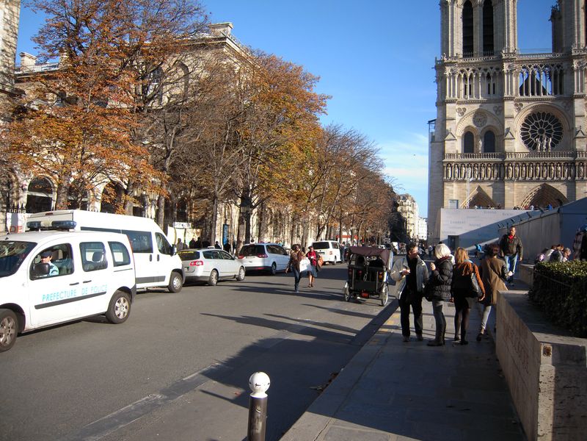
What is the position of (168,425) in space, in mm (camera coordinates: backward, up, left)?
(-4742, -2013, 1232)

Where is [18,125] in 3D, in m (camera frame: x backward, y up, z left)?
(-16.42, 3.24, 9.37)

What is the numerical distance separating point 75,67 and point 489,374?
16.7m

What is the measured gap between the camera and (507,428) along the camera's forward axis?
4.43 metres

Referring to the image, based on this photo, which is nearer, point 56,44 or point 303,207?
point 56,44

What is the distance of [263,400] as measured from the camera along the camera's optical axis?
11.0ft

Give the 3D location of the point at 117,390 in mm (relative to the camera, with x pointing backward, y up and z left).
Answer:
(-5672, -2001, 2079)

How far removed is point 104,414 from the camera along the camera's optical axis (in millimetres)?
4906

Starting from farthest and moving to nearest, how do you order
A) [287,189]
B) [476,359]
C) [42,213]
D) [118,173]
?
[287,189] → [118,173] → [42,213] → [476,359]

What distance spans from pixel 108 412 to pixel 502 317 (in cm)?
505

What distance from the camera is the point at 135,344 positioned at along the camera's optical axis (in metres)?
8.09

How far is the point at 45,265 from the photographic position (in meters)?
7.74

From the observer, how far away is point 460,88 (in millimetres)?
68688

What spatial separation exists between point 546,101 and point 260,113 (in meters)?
53.4

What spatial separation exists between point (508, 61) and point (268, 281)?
59.4 metres

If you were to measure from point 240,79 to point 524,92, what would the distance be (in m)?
53.6

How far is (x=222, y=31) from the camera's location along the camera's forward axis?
32500 mm

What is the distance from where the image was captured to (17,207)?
67.5 ft

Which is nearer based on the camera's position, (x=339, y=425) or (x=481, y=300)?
(x=339, y=425)

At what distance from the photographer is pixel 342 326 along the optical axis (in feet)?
34.9

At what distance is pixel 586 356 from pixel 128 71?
62.2 feet

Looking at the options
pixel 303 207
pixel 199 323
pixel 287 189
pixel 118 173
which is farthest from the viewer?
pixel 303 207

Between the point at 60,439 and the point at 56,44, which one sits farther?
the point at 56,44
